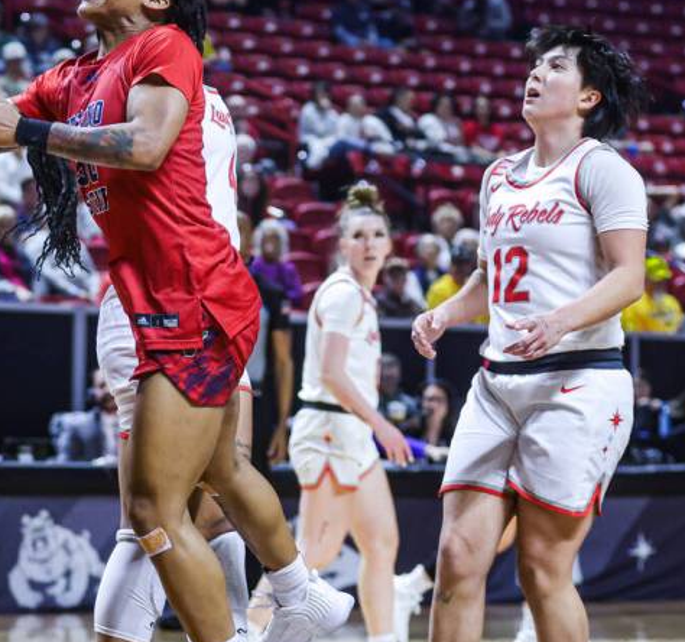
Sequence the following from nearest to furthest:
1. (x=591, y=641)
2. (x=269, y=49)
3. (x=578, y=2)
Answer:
(x=591, y=641) < (x=269, y=49) < (x=578, y=2)

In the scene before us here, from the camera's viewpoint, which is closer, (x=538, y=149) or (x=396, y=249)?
(x=538, y=149)

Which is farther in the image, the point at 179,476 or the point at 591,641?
the point at 591,641

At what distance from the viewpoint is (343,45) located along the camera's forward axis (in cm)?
2347

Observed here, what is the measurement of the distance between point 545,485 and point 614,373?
39 centimetres

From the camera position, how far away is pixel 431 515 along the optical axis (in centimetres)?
1278

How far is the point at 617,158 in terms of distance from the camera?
5633mm

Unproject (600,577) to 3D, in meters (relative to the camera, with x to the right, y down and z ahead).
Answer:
(1.71, 1.70, 13.63)

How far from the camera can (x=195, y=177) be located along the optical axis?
17.2 ft

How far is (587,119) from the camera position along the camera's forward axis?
5.88 meters

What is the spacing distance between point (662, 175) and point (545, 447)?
55.3ft

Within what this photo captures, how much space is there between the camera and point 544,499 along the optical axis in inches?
219

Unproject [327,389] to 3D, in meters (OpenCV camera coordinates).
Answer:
(-0.06, 0.29, 8.71)

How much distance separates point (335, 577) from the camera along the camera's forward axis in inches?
473

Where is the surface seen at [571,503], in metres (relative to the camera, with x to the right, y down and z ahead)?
(0.62, 0.49, 5.56)

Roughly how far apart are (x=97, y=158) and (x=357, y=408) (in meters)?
3.53

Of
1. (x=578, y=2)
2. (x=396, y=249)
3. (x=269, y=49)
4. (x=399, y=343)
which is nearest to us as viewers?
(x=399, y=343)

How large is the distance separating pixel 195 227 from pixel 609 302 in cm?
112

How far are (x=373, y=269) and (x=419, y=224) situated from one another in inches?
386

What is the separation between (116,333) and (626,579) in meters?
8.63

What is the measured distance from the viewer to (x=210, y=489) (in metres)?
5.62

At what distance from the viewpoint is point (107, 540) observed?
38.7ft
